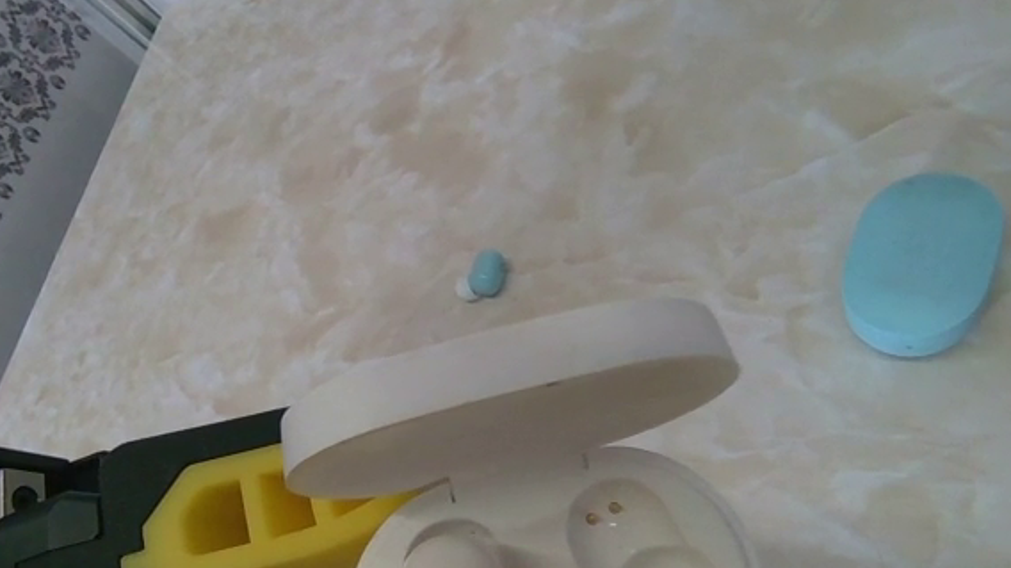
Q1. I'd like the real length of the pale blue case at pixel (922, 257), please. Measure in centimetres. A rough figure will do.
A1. 6 centimetres

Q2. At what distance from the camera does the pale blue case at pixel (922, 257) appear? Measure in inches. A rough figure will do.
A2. 9 inches

